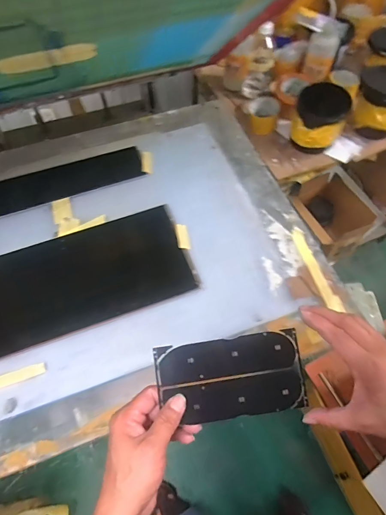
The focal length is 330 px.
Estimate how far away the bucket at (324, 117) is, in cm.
78.1
